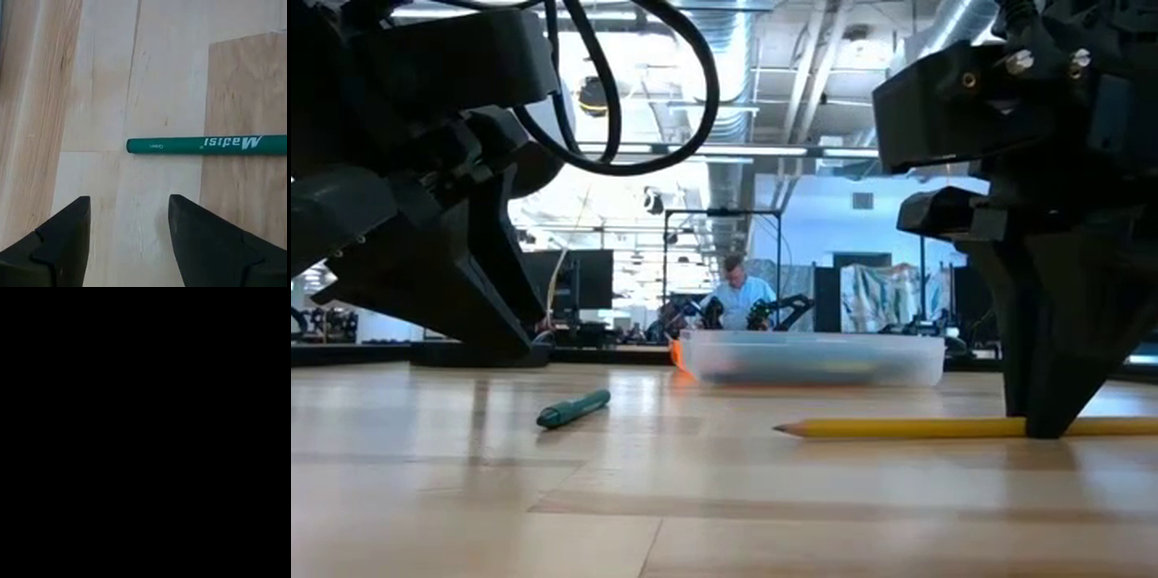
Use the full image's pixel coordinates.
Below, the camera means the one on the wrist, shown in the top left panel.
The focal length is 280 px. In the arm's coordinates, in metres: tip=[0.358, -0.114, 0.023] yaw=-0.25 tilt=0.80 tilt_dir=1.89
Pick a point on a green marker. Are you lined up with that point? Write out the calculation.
Green marker: pixel (234, 144)
Spot straight below the gripper: (160, 217)
Gap right in the image ≈ 0.038 m
Gap up in the image ≈ 0.027 m
Image right, in the arm's axes = (cos(yaw), sin(yaw)) = (cos(-0.25), sin(-0.25)) = (0.969, -0.247)
Image up, in the arm's axes = (-sin(yaw), cos(yaw)) = (0.247, 0.969)
Move = gap right × image right + gap up × image up = 0.038 × (0.969, -0.247) + 0.027 × (0.247, 0.969) = (0.043, 0.017) m
New position = tip + move = (0.358, -0.114) + (0.043, 0.017) = (0.401, -0.097) m
Length of the move = √(0.043² + 0.017²) = 0.046 m
Lined up (within 0.02 m)? 0.046 ≥ 0.02, so no
